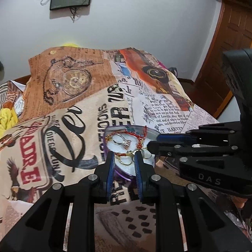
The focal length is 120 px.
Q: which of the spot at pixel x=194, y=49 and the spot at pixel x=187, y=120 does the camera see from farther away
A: the spot at pixel x=194, y=49
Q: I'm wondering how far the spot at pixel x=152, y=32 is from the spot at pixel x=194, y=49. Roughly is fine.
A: 88 cm
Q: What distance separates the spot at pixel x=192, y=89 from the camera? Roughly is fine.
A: 182 cm
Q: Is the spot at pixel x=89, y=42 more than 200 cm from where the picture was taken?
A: no
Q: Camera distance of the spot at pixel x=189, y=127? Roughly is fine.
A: 26 cm
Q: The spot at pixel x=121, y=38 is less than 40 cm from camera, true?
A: no
